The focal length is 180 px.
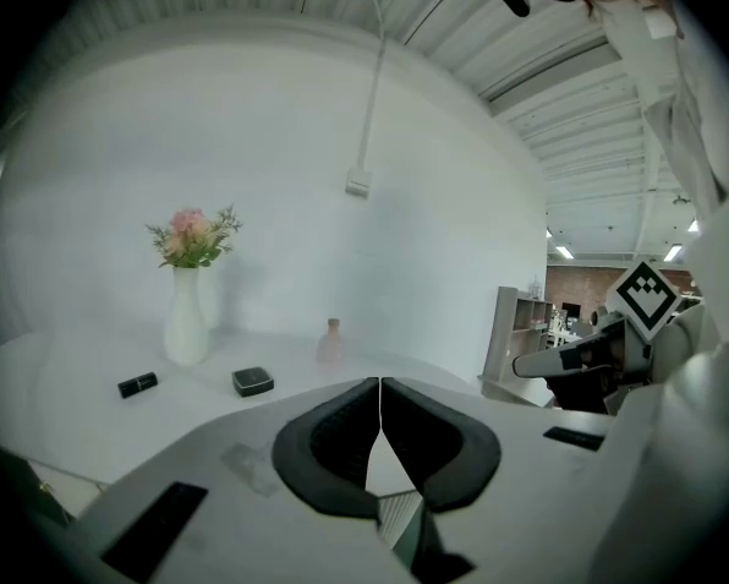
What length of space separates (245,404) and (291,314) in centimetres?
38.4

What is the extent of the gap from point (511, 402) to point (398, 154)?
1.442m

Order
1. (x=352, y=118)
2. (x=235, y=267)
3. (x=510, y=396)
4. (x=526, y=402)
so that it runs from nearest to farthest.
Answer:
(x=235, y=267)
(x=352, y=118)
(x=526, y=402)
(x=510, y=396)

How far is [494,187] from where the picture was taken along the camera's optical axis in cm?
93.7

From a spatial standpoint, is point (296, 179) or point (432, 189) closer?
point (296, 179)

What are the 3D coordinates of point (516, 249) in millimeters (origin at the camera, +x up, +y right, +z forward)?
(308, 1093, 1071)

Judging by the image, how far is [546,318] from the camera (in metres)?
1.208

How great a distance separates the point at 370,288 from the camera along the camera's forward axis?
0.702 metres

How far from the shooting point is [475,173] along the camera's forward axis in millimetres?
861

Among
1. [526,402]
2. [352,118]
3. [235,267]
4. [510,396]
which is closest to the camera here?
[235,267]

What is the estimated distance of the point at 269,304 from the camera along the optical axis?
58.1 cm

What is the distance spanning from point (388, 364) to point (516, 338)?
1.317 metres

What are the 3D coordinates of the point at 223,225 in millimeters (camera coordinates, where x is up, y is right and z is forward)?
(118, -257, 281)

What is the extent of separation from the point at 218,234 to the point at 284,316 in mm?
369

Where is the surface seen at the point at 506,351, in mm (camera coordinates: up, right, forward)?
(-371, 860, 918)

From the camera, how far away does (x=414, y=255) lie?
757 millimetres

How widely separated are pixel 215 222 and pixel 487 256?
119.3 centimetres

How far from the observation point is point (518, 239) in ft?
3.517

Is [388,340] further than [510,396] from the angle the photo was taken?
No

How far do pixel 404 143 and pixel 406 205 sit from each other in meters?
0.307

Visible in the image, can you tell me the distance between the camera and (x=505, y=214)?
3.259 ft

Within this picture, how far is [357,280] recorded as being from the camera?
683 millimetres
